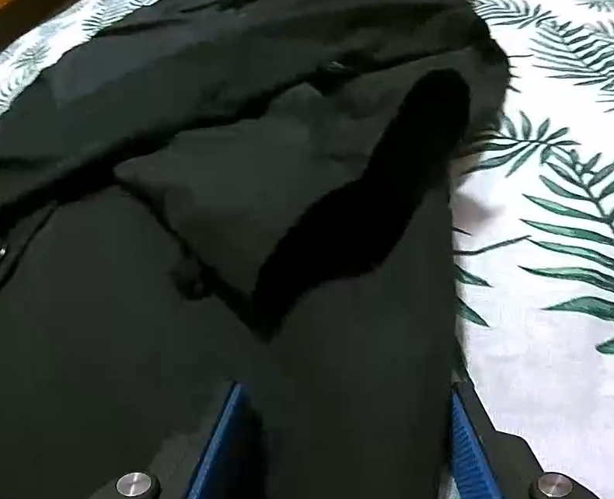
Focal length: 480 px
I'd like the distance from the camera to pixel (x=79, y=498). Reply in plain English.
11.1 centimeters or so.

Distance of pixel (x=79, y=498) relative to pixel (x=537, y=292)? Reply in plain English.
They're about 14.9 centimeters apart.

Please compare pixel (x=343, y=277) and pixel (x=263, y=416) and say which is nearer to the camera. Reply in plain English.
Pixel (x=263, y=416), I think.

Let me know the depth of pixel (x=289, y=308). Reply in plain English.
That's 13.8 centimeters.

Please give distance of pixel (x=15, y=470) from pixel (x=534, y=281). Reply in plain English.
I get 17.6 centimeters.

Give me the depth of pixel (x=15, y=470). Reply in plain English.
Looks like 12.0 centimeters.

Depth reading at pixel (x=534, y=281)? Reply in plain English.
Maybe 13.8 centimeters.

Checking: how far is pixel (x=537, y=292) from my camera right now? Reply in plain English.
13.4 centimeters, roughly.

